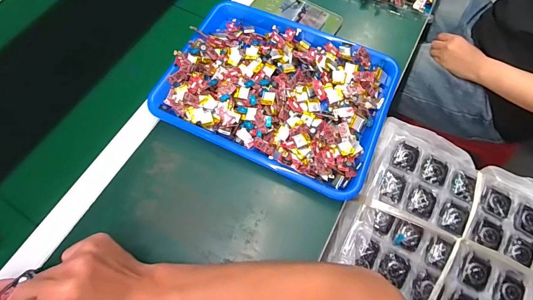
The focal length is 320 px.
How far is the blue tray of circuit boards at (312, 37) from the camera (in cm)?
49.7
